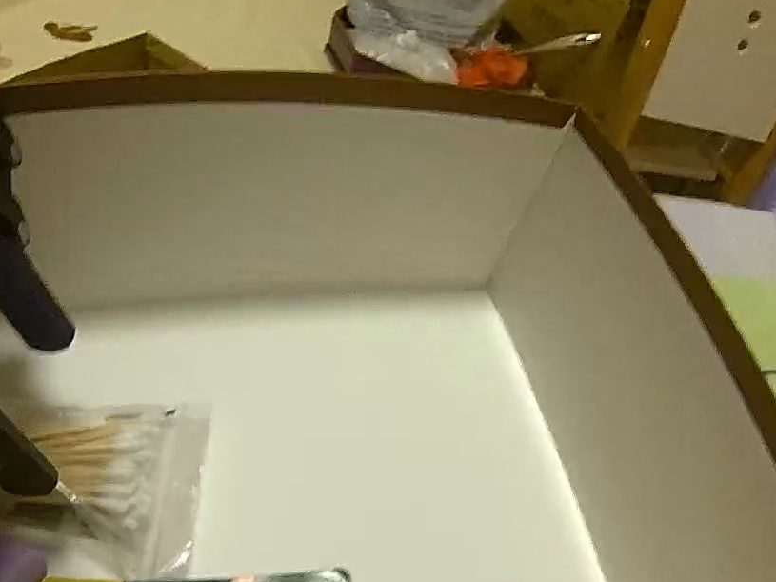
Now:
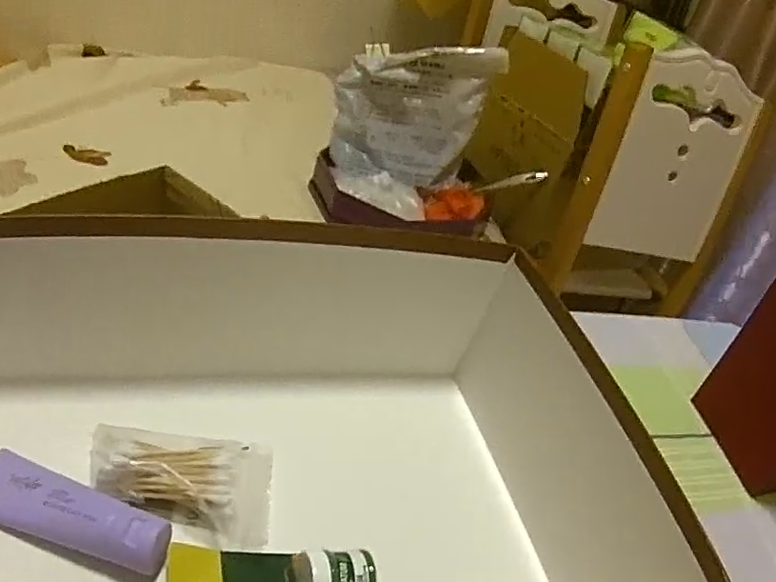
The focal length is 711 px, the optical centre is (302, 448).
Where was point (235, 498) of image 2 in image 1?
[146, 498]
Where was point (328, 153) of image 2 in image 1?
[345, 13]
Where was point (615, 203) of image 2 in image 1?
[677, 70]
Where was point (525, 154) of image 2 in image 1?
[572, 15]
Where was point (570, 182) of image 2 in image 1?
[627, 45]
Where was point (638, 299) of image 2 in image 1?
[700, 181]
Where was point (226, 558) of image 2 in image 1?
out of view
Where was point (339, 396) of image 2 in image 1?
[320, 322]
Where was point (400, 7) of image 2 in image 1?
out of view
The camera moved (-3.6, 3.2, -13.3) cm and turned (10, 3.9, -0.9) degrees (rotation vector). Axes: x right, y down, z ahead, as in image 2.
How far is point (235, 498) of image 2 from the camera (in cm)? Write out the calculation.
Match in image 1: (146, 498)
Lens distortion: small
Corrected for the turn = (146, 498) rotated by (-10, -3.9, 0.9) degrees = (87, 625)
Shift in x = 87 - 235 = -148 px
Pixels from centre = 87 - 302 = -215 px
Depth = (focal length * move right - pixels from centre * move ahead) / shift = (711 * (-3.6) - (-215) * (-13.3)) / (-148) = (-2559.6 - 2859.5) / (-148) = -5419.1 / (-148) = 36.6 cm
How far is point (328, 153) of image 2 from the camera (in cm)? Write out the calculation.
Match in image 1: (345, 13)
Lens distortion: too large to triangulate
Depth ~ 112.0 cm
